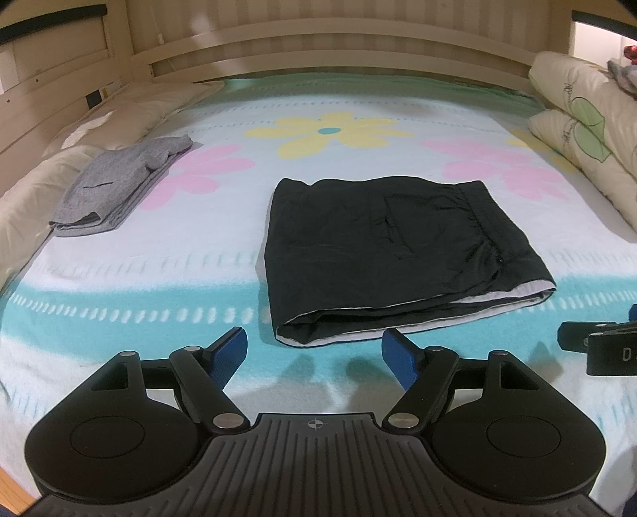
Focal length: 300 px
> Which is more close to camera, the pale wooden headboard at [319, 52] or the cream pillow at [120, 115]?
cream pillow
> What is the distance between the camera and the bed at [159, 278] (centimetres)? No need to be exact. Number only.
32
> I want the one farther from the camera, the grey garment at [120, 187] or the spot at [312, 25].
spot at [312, 25]
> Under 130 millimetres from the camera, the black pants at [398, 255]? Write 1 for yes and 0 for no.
0
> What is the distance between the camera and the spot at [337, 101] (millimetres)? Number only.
782
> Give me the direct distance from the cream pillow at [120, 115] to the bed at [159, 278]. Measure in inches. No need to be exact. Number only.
29
